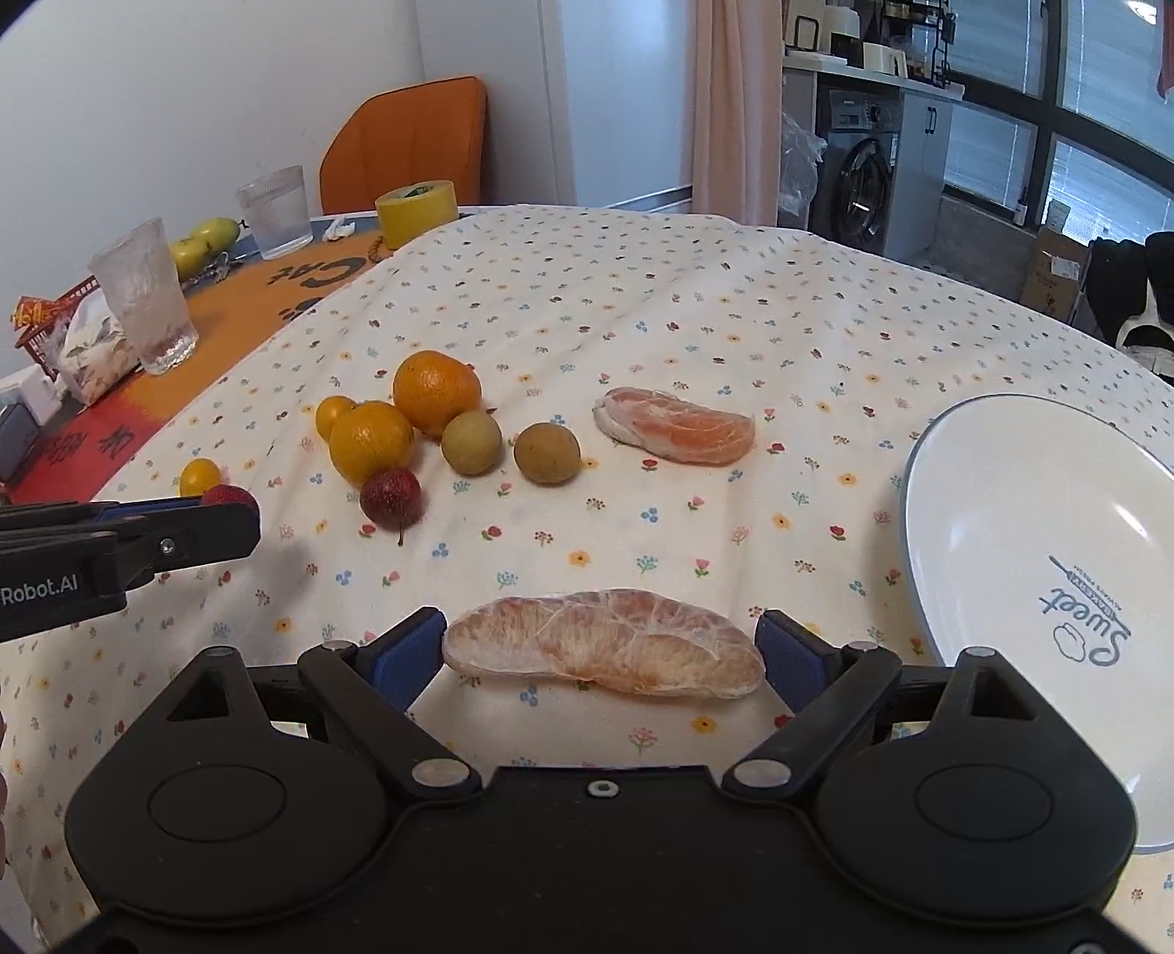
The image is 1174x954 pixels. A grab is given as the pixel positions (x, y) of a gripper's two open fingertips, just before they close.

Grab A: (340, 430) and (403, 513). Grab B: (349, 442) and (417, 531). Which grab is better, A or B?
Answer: B

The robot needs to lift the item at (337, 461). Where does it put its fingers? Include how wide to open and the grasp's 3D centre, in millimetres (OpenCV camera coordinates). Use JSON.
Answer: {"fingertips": [[316, 453], [457, 465]], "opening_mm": 80, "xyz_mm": [-103, -12, 237]}

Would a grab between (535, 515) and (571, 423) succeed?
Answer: Yes

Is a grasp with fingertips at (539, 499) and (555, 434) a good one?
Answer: Yes

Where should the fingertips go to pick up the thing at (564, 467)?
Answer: [[523, 521], [568, 418]]

